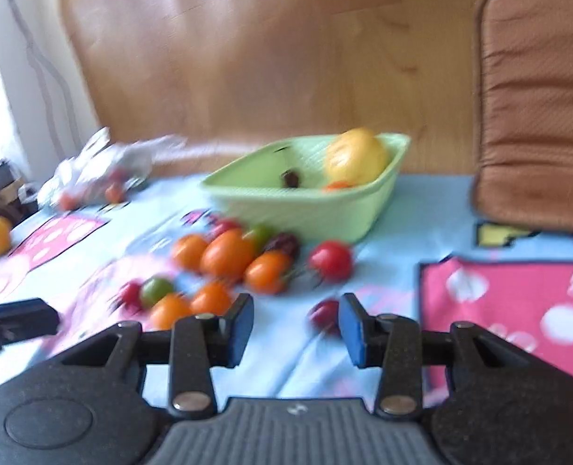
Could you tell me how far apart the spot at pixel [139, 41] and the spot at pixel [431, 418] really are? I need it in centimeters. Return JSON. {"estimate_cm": 64.4}
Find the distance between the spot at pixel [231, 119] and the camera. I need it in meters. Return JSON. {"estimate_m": 0.514}
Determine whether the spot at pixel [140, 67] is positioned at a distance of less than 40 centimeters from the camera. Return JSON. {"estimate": false}
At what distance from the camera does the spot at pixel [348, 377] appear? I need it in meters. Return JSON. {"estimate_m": 0.166}
